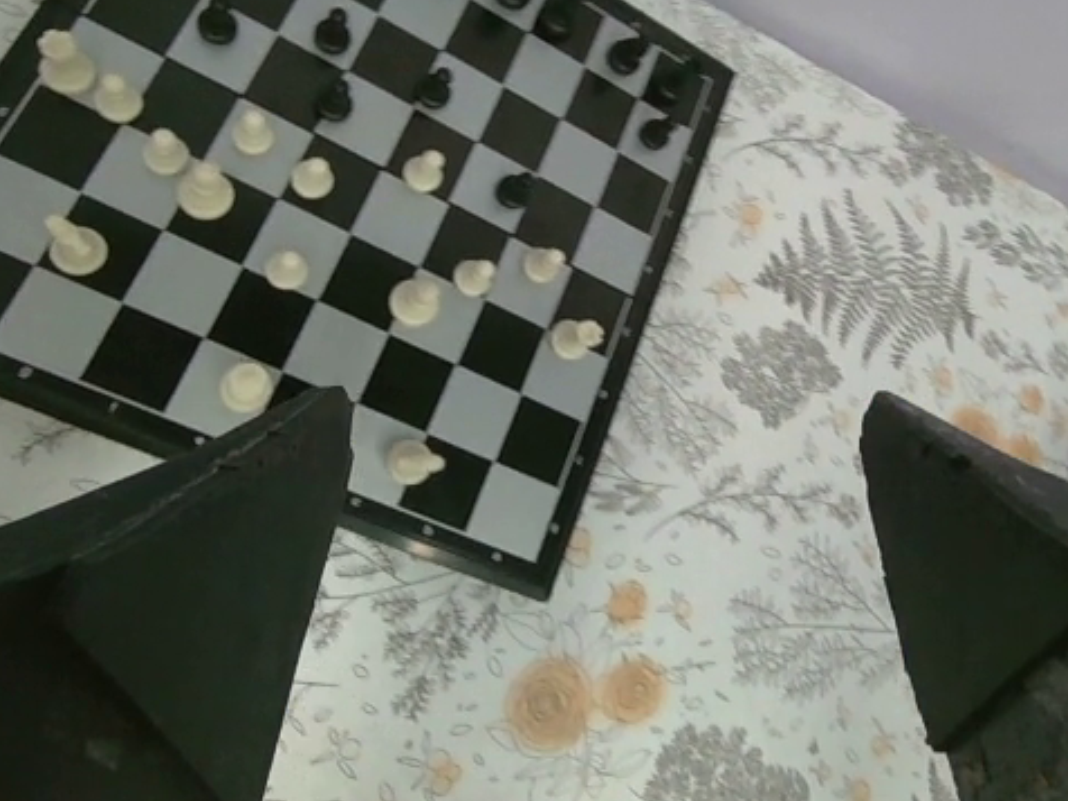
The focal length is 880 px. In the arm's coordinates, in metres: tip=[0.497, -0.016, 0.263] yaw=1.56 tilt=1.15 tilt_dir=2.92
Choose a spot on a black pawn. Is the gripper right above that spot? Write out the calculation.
Black pawn: pixel (330, 34)
Going straight down, the gripper lands at: (359, 461)
Gap right in the image ~ -0.029 m
Gap up in the image ~ 0.177 m
Image right, in the arm's axes = (cos(yaw), sin(yaw)) = (cos(1.56), sin(1.56)) = (0.011, 1.000)
Image up, in the arm's axes = (-sin(yaw), cos(yaw)) = (-1.000, 0.011)
Move = gap right * image right + gap up * image up = -0.029 * (0.011, 1.000) + 0.177 * (-1.000, 0.011) = (-0.177, -0.027) m
Target = tip + move = (0.497, -0.016) + (-0.177, -0.027) = (0.320, -0.043) m
Distance to move = sqrt((-0.177)**2 + (-0.027)**2) = 0.179 m
Lined up (within 0.02 m)? 0.179 >= 0.02, so no
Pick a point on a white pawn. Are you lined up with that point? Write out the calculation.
White pawn: pixel (77, 252)
Going straight down, the gripper lands at: (359, 461)
Gap right in the image ~ -0.108 m
Gap up in the image ~ 0.069 m
Image right, in the arm's axes = (cos(yaw), sin(yaw)) = (cos(1.56), sin(1.56)) = (0.011, 1.000)
Image up, in the arm's axes = (-sin(yaw), cos(yaw)) = (-1.000, 0.011)
Move = gap right * image right + gap up * image up = -0.108 * (0.011, 1.000) + 0.069 * (-1.000, 0.011) = (-0.070, -0.107) m
Target = tip + move = (0.497, -0.016) + (-0.070, -0.107) = (0.427, -0.123) m
Distance to move = sqrt((-0.070)**2 + (-0.107)**2) = 0.128 m
Lined up (within 0.02 m)? 0.128 >= 0.02, so no
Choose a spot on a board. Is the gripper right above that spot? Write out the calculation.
Board: pixel (122, 353)
Going straight down, the gripper lands at: (359, 461)
Gap right in the image ~ -0.091 m
Gap up in the image ~ 0.036 m
Image right, in the arm's axes = (cos(yaw), sin(yaw)) = (cos(1.56), sin(1.56)) = (0.011, 1.000)
Image up, in the arm's axes = (-sin(yaw), cos(yaw)) = (-1.000, 0.011)
Move = gap right * image right + gap up * image up = -0.091 * (0.011, 1.000) + 0.036 * (-1.000, 0.011) = (-0.037, -0.091) m
Target = tip + move = (0.497, -0.016) + (-0.037, -0.091) = (0.460, -0.107) m
Distance to move = sqrt((-0.037)**2 + (-0.091)**2) = 0.098 m
Lined up (within 0.02 m)? 0.098 >= 0.02, so no
